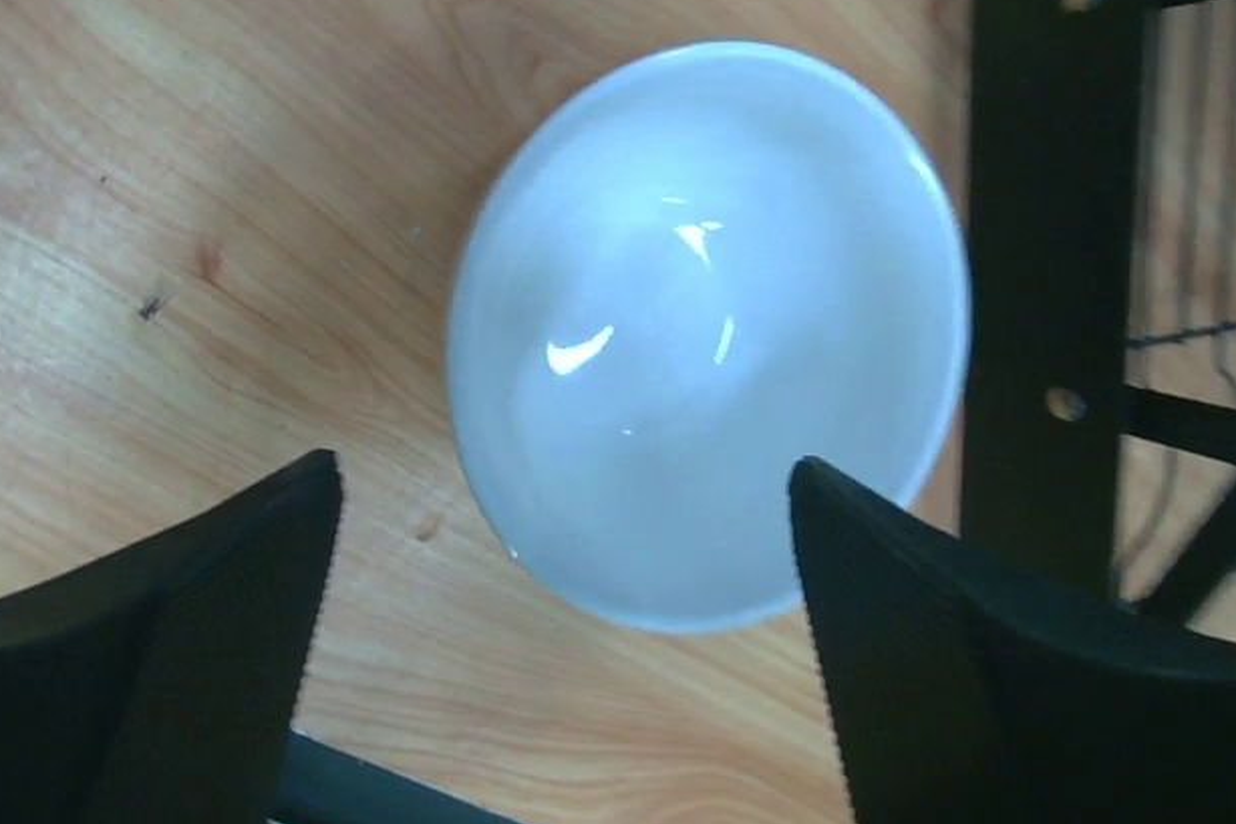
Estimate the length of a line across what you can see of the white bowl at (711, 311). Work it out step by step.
Actual size ≈ 11.5 cm
Edges: (491, 523), (915, 143)
Apparent size = √((915 − 491)² + (523 − 143)²) = 569 px
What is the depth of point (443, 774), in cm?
23.0
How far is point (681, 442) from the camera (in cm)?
21.7
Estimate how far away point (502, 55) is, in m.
0.205
